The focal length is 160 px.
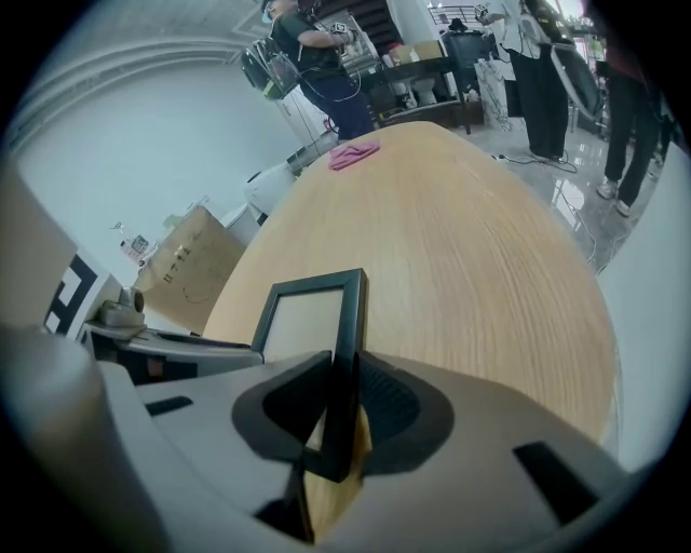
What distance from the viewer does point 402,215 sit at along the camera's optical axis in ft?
0.574

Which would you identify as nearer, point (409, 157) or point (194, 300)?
point (409, 157)

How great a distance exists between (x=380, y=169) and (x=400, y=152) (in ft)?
0.260

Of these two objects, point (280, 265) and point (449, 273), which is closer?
point (449, 273)

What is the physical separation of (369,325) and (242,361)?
0.341ft

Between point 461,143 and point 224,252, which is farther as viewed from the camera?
point 224,252

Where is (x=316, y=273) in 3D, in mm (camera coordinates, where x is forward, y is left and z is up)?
(182, 30, 1)

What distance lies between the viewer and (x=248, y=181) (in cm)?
154.5

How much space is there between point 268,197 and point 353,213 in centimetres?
178.8

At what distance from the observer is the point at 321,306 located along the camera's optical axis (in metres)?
0.135

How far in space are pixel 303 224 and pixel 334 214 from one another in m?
0.062

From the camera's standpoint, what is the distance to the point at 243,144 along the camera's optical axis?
62.76 inches

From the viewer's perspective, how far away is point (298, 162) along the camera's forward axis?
2.288 meters

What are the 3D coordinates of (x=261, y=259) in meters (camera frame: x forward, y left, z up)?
(0.270, 0.145, 0.027)

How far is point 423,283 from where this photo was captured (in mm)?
119

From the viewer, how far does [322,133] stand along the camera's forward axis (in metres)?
3.644

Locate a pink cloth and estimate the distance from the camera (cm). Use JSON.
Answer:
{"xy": [353, 156], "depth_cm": 37.1}

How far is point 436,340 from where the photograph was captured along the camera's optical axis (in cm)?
9.3
